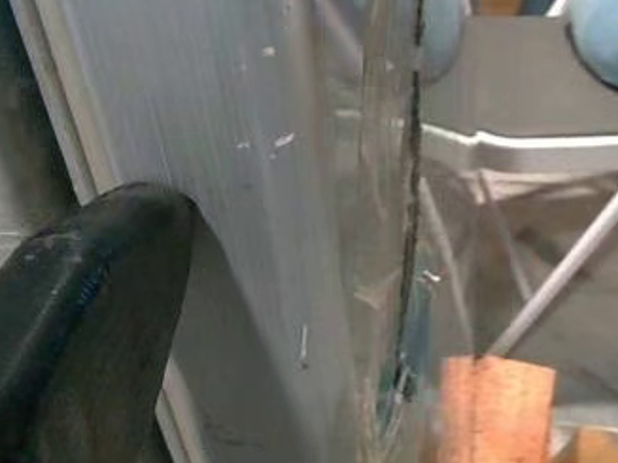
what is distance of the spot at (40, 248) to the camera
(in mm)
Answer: The camera is 78 mm from the spot at (40, 248).
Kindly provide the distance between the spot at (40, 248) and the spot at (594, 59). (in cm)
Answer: Straight line: 96.6 cm.
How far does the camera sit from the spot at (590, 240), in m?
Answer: About 0.896 m from the camera.
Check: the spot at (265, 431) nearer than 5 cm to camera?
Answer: no
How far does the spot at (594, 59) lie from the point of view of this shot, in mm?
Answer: Somewhere near 934 mm.
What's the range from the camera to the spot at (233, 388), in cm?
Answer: The depth is 11.6 cm.
